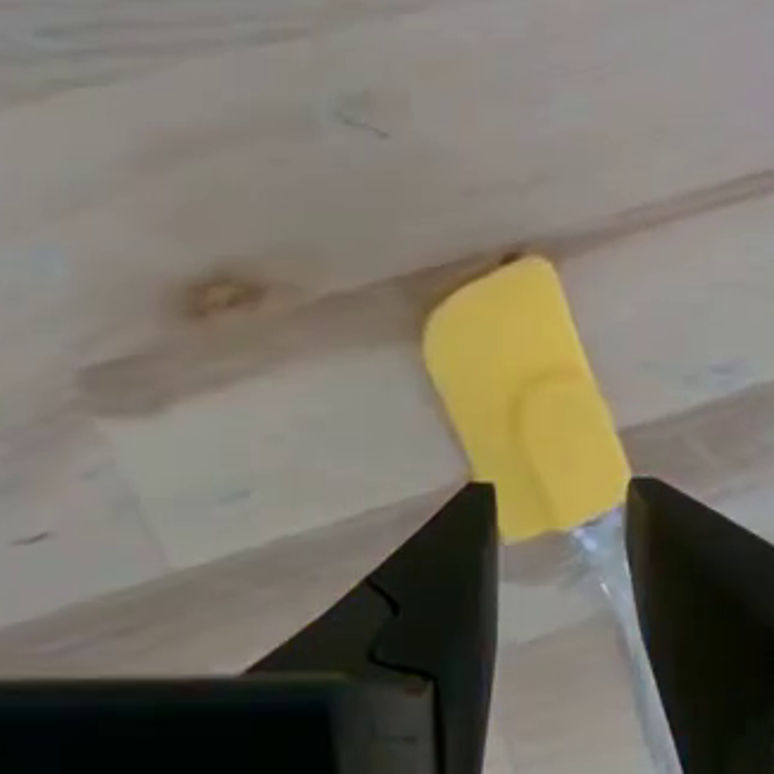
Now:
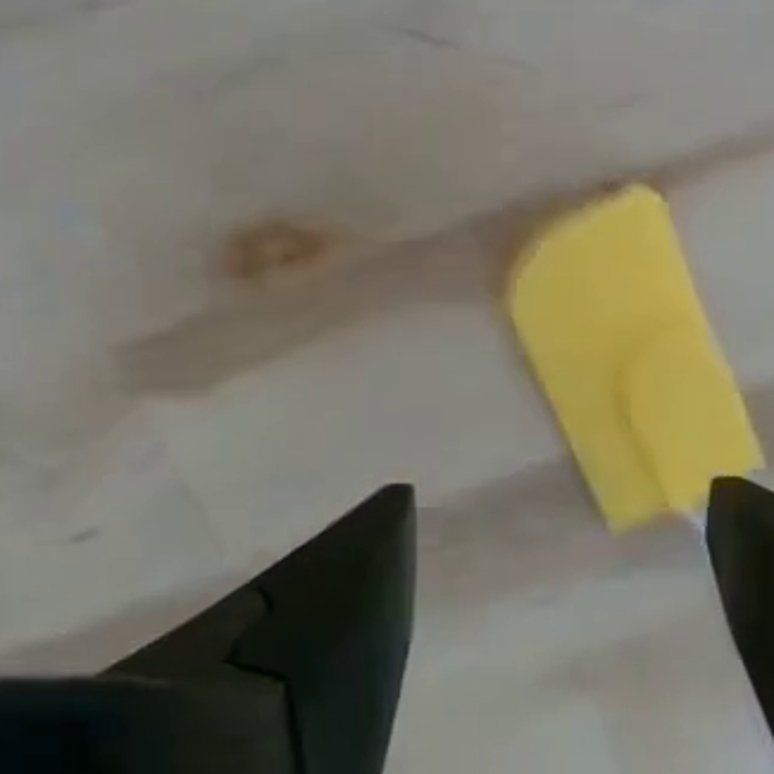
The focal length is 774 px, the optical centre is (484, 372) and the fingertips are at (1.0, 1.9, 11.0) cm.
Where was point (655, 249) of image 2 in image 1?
[547, 309]
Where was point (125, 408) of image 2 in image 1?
[79, 425]
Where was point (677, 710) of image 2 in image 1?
[563, 717]
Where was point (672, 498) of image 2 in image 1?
[559, 519]
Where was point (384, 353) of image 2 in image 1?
[314, 388]
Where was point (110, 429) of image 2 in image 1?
[64, 443]
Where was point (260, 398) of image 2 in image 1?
[203, 423]
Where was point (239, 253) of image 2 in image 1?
[190, 297]
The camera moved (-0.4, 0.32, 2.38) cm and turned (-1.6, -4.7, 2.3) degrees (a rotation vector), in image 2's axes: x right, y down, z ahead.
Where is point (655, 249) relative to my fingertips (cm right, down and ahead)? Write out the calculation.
Same point in image 1: (547, 309)
Lens distortion: small
With the camera's turn undone = (547, 309) rotated by (1.6, 4.7, -2.3) degrees = (609, 283)
Disparity in x = 609 - 655 = -46 px
Pixels from centre = 609 - 484 = 125 px
Depth = (focal length * move right - pixels from centre * move ahead) / disparity = (774 * (-0.4) - 125 * 2.38) / (-46) = (-309.6 - 297.5) / (-46) = -607.1 / (-46) = 13.2 cm
Right of the camera = (x - centre x) * depth / focal length = (655 - 484) * 13.2 / 774 = 2.9 cm
Down from the camera = (y - centre y) * depth / focal length = (249 - 372) * 13.2 / 774 = -2.1 cm
From the fingertips = (right, down, depth) - fingertips = (2.9, -2.1, 13.2) - (1.0, 1.9, 11.0) = (1.9, -4.0, 2.2) cm
Between the fingers? no
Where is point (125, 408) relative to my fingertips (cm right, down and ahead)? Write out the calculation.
Same point in image 1: (79, 425)
Lens distortion: small
With the camera's turn undone = (79, 425) rotated by (1.6, 4.7, -2.3) degrees = (159, 416)
Disparity in x = 159 - 125 = 34 px
Pixels from centre = 159 - 484 = -325 px
Depth = (focal length * move right - pixels from centre * move ahead) / disparity = (774 * (-0.4) - (-325) * 2.38) / 34 = (-309.6 - (-773.5)) / 34 = 463.9 / 34 = 13.6 cm
Right of the camera = (x - centre x) * depth / focal length = (125 - 484) * 13.6 / 774 = -6.3 cm
Down from the camera = (y - centre y) * depth / focal length = (408 - 372) * 13.6 / 774 = 0.6 cm
From the fingertips = (right, down, depth) - fingertips = (-6.3, 0.6, 13.6) - (1.0, 1.9, 11.0) = (-7.3, -1.3, 2.6) cm
Between the fingers? no
